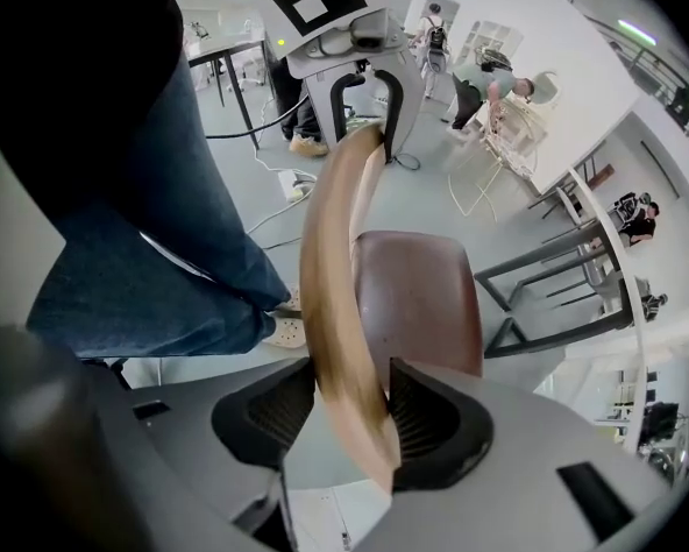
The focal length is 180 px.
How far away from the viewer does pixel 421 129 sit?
147.7 cm

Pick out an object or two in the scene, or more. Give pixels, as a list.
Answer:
- backrest (327, 240)

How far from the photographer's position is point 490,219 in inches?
43.33

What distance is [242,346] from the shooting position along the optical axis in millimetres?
455

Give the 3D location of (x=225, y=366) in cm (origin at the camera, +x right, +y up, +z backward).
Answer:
(-53.1, -40.0, -65.1)

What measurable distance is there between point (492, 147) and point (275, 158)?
1.43m

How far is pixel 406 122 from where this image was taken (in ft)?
0.42

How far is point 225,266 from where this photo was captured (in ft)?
1.08

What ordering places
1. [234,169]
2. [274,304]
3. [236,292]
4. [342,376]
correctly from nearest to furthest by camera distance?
[342,376] < [236,292] < [274,304] < [234,169]

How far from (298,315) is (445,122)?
286.7cm

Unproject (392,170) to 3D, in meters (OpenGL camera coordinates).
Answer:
(0.350, 0.776, -1.139)

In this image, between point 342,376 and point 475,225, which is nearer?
point 342,376

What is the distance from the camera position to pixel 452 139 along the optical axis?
1501 mm

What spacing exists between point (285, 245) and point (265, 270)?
1.257 ft

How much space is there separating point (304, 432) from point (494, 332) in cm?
110.0

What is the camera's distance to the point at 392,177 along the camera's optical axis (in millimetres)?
1111

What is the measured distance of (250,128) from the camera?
0.88 meters

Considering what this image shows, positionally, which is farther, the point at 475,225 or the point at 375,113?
the point at 375,113
